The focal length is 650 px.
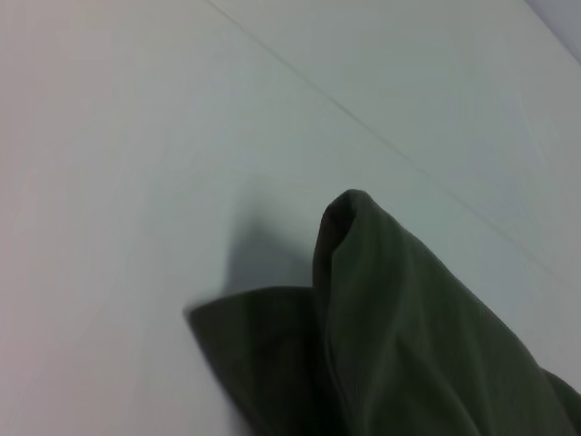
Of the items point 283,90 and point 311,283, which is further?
point 283,90

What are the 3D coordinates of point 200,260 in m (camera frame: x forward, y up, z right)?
(0.218, -0.014, -0.030)

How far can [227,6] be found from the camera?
0.321 meters

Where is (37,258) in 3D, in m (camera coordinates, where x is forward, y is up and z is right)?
(0.175, -0.011, -0.067)

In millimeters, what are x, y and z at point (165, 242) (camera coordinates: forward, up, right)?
(211, -8, -40)

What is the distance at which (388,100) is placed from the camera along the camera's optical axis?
408mm

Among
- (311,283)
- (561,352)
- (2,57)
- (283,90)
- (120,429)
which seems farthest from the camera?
(561,352)

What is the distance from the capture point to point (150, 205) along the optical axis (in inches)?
8.44

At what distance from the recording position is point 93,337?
0.175 m

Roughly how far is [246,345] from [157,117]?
0.091m

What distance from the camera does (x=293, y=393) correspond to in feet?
0.694

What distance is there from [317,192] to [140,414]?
0.144 metres

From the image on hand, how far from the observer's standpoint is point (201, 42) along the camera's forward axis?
0.288m

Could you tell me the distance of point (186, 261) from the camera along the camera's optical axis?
0.213 m

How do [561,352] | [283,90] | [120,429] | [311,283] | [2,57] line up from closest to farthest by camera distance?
[120,429]
[2,57]
[311,283]
[283,90]
[561,352]

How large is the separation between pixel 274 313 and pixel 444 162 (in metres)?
0.235

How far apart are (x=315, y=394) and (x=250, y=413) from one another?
1.15 inches

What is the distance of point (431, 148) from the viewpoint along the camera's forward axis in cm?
42.0

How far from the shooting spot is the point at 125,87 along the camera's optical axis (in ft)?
0.776

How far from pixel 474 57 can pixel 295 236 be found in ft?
1.368

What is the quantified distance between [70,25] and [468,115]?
0.351 m

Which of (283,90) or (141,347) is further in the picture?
(283,90)

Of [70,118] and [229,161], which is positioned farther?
[229,161]
